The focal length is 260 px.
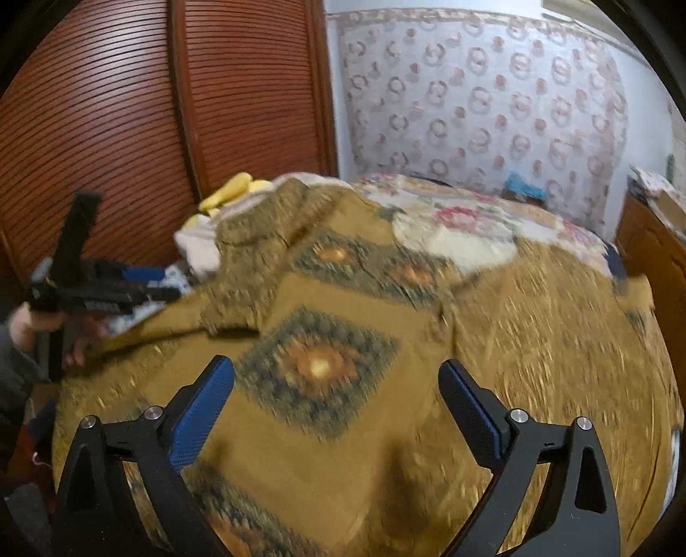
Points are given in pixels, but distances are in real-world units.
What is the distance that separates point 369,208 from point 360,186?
93.7cm

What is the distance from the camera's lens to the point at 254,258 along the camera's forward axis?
0.943 feet

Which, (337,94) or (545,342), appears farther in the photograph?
(337,94)

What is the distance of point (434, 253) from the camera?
0.292m

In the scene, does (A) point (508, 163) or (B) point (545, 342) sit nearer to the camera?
(B) point (545, 342)

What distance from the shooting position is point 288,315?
0.757 ft

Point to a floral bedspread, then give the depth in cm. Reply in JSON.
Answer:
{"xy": [463, 214], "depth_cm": 101.4}

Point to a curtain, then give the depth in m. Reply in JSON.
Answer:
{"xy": [485, 115], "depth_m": 1.366}

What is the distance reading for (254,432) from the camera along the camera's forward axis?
0.145 m

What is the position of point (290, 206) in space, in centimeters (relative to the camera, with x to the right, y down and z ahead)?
(-6.0, -10.3, 33.8)

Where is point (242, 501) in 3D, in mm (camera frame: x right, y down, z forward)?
(-53, 123, 105)

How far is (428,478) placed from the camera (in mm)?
113

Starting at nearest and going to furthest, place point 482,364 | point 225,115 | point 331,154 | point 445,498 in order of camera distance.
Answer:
1. point 445,498
2. point 482,364
3. point 225,115
4. point 331,154

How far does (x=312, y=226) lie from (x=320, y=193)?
6.5cm

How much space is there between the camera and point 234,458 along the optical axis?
0.422ft

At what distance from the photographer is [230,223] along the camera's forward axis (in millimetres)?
320

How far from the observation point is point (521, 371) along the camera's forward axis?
0.516 ft

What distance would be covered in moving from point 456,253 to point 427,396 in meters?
0.189

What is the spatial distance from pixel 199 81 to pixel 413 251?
2.837 ft
